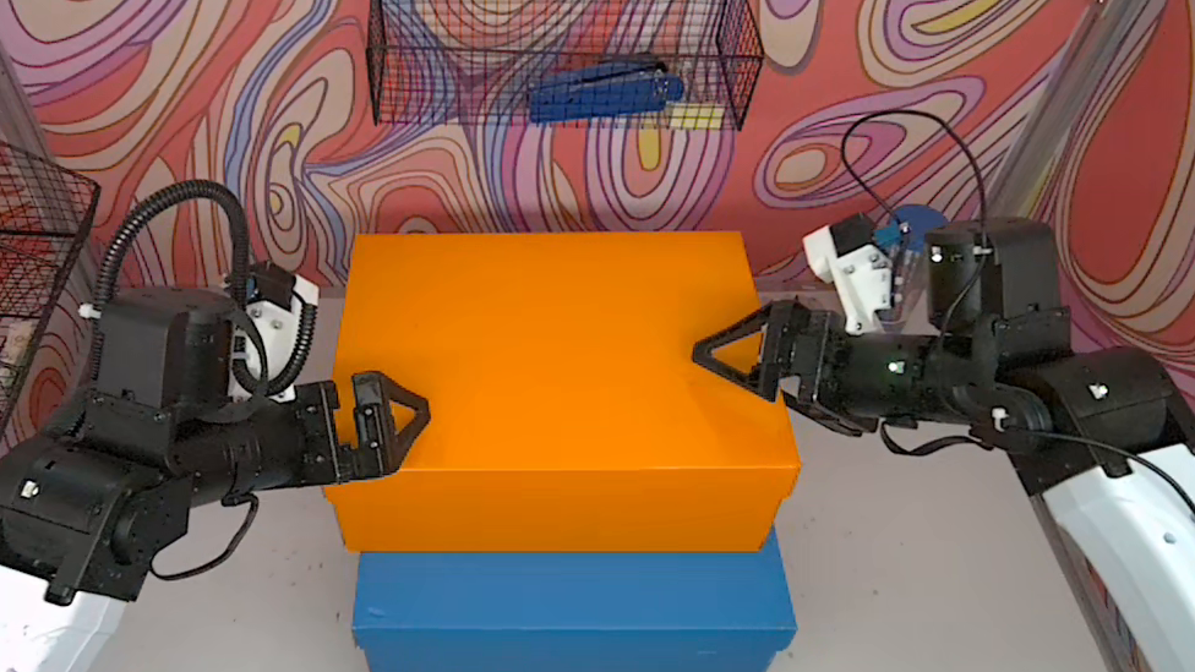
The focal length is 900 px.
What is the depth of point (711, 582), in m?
0.700
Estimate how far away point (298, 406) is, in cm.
56.7
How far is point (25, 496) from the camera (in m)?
0.424
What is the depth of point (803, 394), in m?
0.584
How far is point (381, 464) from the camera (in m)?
0.558
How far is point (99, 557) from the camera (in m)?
0.414
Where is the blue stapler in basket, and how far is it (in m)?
(650, 88), 0.879 m
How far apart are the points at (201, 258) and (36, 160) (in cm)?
38.1
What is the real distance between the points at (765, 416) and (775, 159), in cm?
58.2
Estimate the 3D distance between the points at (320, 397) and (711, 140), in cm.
73.0
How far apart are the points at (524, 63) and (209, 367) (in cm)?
67.0
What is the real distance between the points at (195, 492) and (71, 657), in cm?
9.7
